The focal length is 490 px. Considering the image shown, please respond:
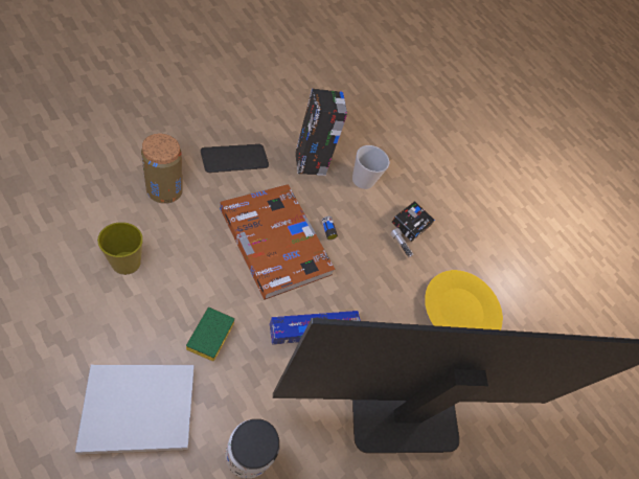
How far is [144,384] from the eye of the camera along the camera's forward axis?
87.1cm

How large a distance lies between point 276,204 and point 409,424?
554mm

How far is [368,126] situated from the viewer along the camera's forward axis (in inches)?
54.07

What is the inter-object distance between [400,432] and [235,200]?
603 mm

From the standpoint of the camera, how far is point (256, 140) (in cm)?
125.4

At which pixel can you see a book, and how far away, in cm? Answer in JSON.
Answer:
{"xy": [276, 241], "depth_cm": 107.8}

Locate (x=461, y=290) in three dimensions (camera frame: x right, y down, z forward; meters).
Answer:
(0.340, 0.121, 1.145)

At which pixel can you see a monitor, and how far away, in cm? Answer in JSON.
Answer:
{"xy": [444, 373], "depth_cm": 75.3}

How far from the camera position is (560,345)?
65.2 cm

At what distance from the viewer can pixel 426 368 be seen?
2.383ft

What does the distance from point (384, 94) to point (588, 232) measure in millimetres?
713

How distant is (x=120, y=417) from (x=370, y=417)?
0.445 meters

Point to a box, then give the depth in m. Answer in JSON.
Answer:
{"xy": [136, 409], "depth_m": 0.847}

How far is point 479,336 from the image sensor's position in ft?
2.013

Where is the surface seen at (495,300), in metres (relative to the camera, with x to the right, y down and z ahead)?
(0.419, 0.146, 1.136)

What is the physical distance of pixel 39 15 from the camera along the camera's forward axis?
1.311 meters

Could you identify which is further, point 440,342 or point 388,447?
point 388,447

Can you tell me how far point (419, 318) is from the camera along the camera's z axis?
108.5cm

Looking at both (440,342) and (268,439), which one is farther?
(268,439)
